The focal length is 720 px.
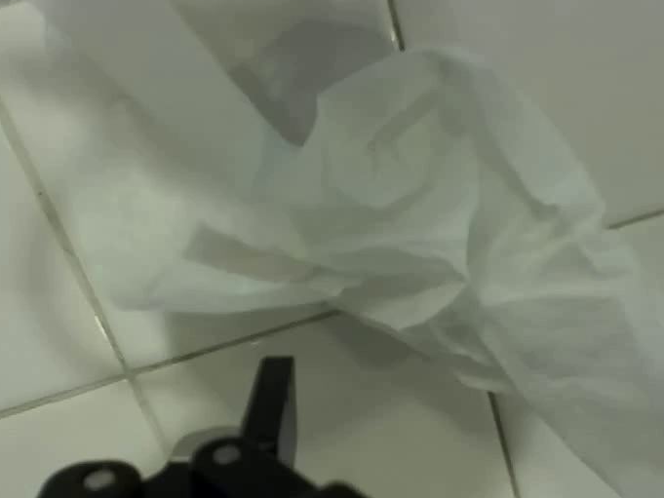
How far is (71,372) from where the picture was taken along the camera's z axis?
0.233 meters

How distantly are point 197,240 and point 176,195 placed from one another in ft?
0.047

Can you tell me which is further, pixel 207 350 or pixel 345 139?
pixel 207 350

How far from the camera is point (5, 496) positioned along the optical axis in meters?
0.246

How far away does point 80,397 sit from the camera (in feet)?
0.773

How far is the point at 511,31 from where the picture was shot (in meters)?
0.205

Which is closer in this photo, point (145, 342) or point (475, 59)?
point (475, 59)

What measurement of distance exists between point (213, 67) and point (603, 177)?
0.396ft

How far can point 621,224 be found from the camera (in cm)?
22.4

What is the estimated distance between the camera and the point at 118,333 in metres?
0.229

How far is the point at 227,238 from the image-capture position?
21.2cm

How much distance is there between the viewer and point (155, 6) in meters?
0.199

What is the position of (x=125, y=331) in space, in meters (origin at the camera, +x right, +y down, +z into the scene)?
(-0.066, 0.027, 0.229)

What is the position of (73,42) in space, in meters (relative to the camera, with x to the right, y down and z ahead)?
(-0.070, -0.056, 0.202)

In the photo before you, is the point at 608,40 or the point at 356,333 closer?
the point at 608,40

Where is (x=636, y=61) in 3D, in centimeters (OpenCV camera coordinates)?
(8.8, -5.4, 20.9)

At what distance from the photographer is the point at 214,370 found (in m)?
0.234

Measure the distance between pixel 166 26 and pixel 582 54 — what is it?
0.117 metres

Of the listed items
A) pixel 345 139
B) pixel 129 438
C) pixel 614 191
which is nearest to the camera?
pixel 345 139

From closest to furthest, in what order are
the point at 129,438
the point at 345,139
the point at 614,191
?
the point at 345,139 → the point at 614,191 → the point at 129,438

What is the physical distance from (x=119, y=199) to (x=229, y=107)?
4.3 centimetres

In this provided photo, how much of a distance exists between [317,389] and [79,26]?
13.0 cm

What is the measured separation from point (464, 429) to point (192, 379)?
0.095m
